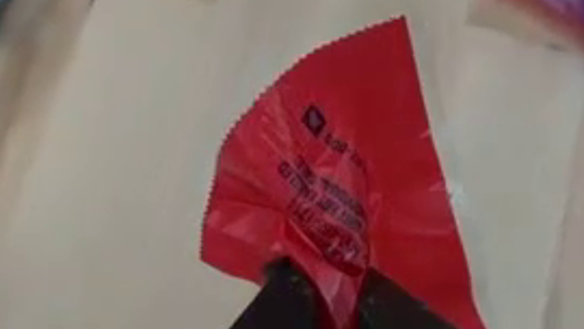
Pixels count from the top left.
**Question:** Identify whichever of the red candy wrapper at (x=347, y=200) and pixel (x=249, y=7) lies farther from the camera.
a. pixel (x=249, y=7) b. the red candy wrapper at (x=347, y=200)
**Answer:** a

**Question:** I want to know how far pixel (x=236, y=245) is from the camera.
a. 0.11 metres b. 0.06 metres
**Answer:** a

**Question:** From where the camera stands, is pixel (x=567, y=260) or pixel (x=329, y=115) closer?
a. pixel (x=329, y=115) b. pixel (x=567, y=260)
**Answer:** a

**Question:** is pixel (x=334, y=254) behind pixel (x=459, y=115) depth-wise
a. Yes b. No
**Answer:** b

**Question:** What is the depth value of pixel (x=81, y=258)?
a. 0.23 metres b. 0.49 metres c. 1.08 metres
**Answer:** a

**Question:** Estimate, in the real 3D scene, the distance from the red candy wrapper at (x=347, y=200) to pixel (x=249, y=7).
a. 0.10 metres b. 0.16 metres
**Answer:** b

